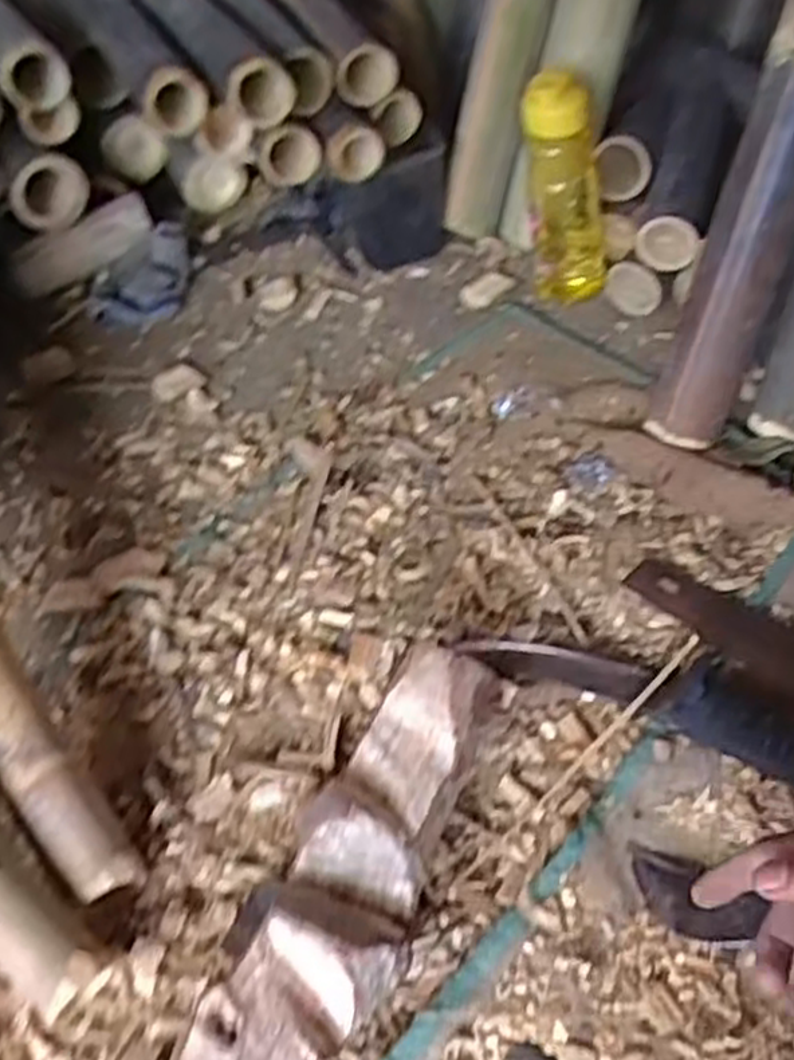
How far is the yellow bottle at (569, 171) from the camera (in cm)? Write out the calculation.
Edges: (551, 67), (575, 302)
True size ≈ 23.5 cm
Size in pixels = √((575 - 551)² + (302 - 67)²) = 236 px
Focal length ≈ 1010 px
Depth = focal length · true size / size in pixels = 1010 · 23.5 / 236 = 100.6 cm
